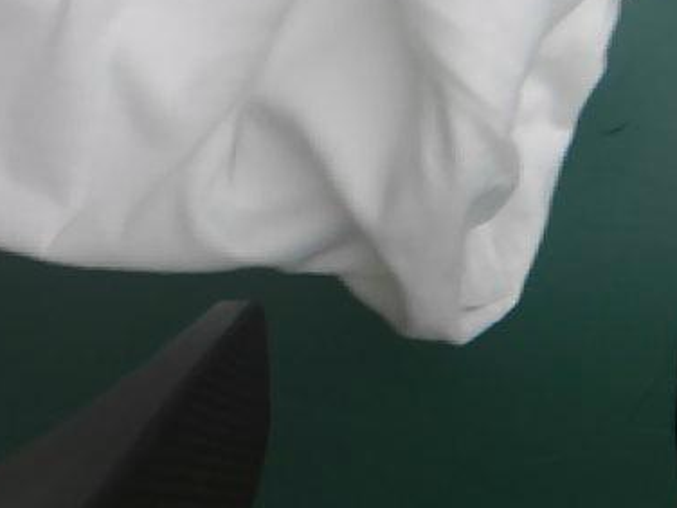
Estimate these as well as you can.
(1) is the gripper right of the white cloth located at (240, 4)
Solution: Yes.
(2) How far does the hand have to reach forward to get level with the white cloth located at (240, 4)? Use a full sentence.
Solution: The gripper's remaining advance to be level with the white cloth located at (240, 4) is 0.112 meters.
